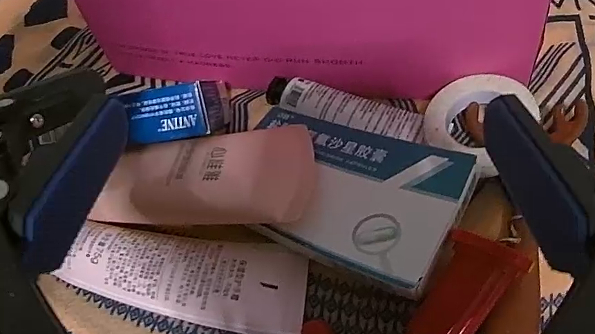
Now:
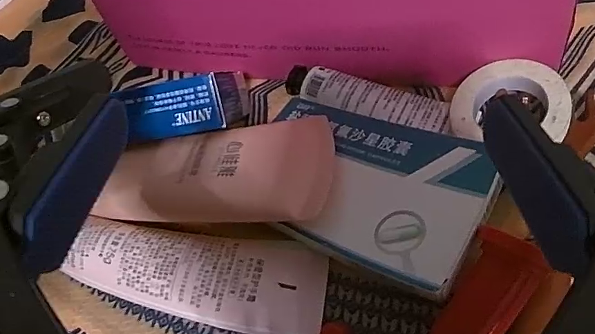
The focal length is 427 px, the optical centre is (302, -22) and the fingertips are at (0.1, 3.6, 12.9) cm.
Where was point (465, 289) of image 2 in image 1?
[439, 288]
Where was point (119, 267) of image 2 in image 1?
[106, 267]
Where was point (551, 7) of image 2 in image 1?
[521, 26]
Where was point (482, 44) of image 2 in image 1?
[455, 60]
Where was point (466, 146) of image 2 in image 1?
[438, 155]
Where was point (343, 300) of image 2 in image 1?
[323, 300]
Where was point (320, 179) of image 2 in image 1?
[303, 183]
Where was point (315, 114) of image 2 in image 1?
[295, 123]
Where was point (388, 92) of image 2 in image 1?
[364, 104]
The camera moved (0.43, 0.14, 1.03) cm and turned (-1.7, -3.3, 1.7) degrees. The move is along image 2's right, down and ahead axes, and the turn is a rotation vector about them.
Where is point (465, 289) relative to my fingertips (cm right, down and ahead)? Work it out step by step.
Same point in image 1: (439, 288)
Lens distortion: too large to triangulate
Estimated depth ≈ 10.5 cm
Right of the camera ≈ 5.4 cm
Down from the camera ≈ 10.3 cm
From the fingertips = (right, down, depth) − fingertips = (5.4, 10.3, 10.5) − (0.1, 3.6, 12.9) = (5.3, 6.7, -2.4) cm
Between the fingers? no
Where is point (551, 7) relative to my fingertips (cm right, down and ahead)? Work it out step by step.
Same point in image 1: (521, 26)
Lens distortion: too large to triangulate
Estimated depth ≈ 17.1 cm
Right of the camera ≈ 11.4 cm
Down from the camera ≈ 1.4 cm
From the fingertips = (right, down, depth) − fingertips = (11.4, 1.4, 17.1) − (0.1, 3.6, 12.9) = (11.3, -2.2, 4.2) cm
Between the fingers? no
